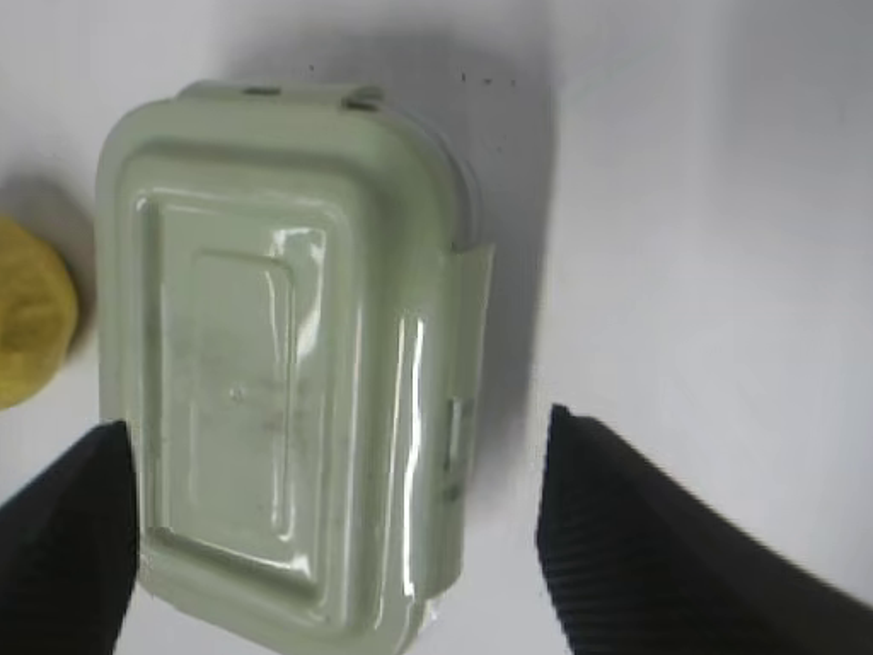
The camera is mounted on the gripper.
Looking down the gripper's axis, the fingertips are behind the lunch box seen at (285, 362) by 7.3 centimeters.
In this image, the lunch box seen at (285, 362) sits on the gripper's left.
